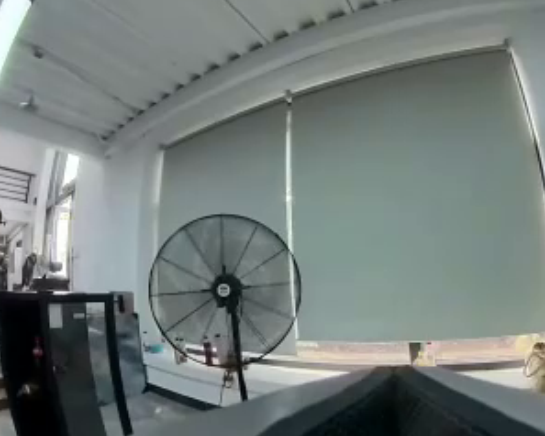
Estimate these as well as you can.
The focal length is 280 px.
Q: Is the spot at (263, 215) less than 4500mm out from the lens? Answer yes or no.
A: yes
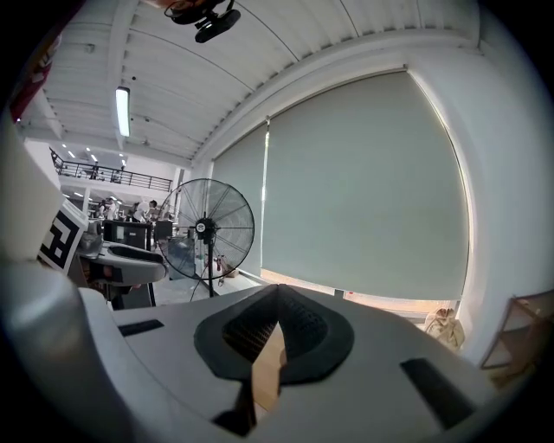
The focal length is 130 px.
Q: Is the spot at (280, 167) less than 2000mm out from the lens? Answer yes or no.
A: yes
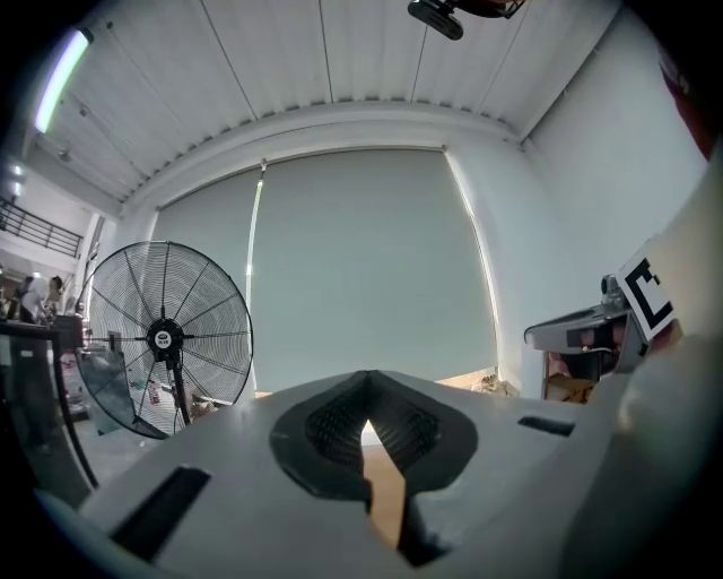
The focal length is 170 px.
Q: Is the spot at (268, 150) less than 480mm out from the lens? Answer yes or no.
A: no
